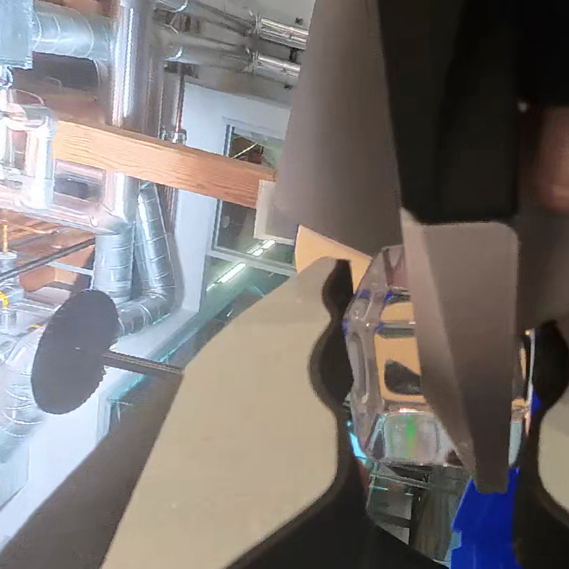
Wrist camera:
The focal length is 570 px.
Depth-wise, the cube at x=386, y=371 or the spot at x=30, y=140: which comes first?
the cube at x=386, y=371

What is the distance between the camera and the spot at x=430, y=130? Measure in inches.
2.5 in

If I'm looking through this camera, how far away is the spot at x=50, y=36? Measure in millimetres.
2835 mm

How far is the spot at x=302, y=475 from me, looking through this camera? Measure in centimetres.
7.5 cm

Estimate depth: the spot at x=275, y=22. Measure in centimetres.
428.6 cm

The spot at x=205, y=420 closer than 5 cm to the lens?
no

